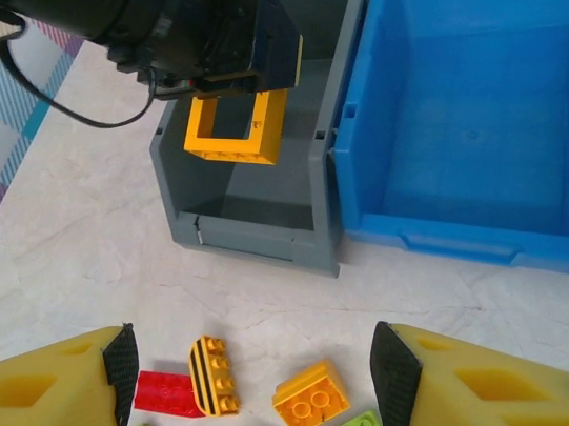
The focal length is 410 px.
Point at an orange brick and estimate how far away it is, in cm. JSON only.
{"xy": [310, 397], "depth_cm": 29.6}
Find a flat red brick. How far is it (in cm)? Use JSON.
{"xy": [167, 392], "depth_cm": 35.2}
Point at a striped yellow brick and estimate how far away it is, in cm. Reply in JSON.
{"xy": [211, 377], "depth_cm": 32.8}
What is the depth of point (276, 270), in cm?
37.7
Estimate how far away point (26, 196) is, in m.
0.588
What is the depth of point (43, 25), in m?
0.709
